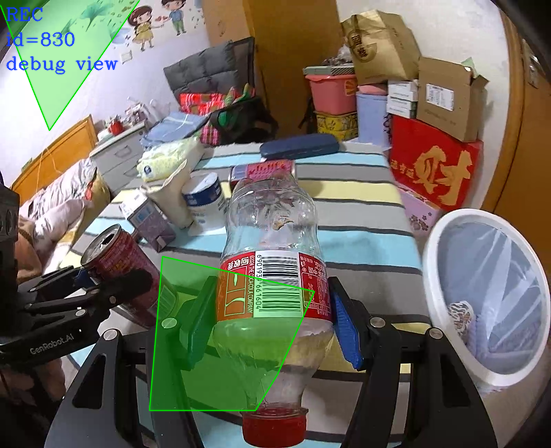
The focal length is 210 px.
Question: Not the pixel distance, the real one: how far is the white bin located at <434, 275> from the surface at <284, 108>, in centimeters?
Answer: 102.2 centimeters

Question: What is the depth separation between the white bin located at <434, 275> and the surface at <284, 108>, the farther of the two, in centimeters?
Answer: 78.8 centimeters

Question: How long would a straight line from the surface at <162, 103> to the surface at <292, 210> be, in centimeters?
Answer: 157.6 centimeters

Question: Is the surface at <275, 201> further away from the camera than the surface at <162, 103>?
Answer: no

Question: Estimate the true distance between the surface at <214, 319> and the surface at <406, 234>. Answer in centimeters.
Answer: 21.1 centimeters

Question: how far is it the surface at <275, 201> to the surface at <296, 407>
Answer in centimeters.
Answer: 9.8 centimeters

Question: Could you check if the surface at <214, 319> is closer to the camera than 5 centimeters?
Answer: no

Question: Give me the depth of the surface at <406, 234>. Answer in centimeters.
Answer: 20.0 centimeters

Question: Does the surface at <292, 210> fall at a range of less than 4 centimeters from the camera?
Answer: no

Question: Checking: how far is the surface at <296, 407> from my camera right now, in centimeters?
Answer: 6.1 centimeters

